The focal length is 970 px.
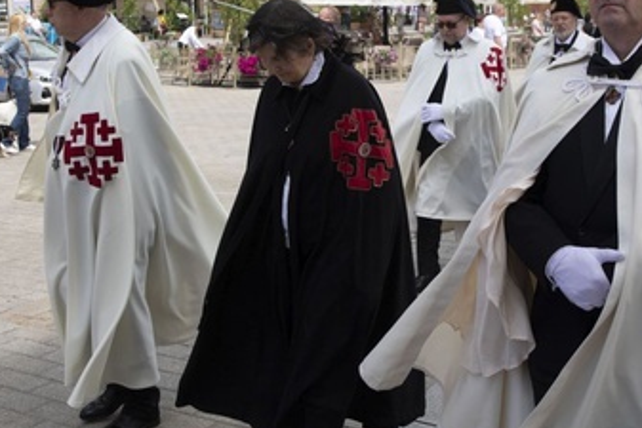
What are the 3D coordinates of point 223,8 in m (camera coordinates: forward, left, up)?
(24.15, 2.41, 5.14)

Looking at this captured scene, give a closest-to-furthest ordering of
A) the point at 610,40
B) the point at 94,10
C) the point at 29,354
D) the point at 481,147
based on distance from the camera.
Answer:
the point at 610,40, the point at 94,10, the point at 29,354, the point at 481,147

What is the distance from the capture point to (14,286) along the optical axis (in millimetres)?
7171

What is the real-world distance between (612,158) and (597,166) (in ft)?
0.15

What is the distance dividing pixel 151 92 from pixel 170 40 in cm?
2545

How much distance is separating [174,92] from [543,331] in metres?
20.5

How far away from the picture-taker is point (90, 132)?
427cm

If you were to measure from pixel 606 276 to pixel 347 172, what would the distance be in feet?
4.44

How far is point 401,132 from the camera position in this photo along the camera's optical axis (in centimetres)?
673

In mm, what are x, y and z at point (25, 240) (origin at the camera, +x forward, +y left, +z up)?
(8642, 2566, -226)

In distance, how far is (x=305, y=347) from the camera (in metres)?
3.60

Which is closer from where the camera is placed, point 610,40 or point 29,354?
point 610,40

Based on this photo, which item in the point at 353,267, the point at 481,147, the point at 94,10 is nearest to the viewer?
the point at 353,267

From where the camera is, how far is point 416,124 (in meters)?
6.72

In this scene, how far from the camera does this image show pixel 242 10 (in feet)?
78.5

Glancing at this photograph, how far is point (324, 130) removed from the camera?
12.0ft

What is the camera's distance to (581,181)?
2.64 meters

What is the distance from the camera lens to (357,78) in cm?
375

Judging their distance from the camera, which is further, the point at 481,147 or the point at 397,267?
the point at 481,147

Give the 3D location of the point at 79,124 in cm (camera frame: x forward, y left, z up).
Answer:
(430, 105, 39)

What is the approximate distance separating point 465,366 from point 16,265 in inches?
222

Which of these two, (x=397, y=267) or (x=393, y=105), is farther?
(x=393, y=105)

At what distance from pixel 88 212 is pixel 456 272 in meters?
2.03
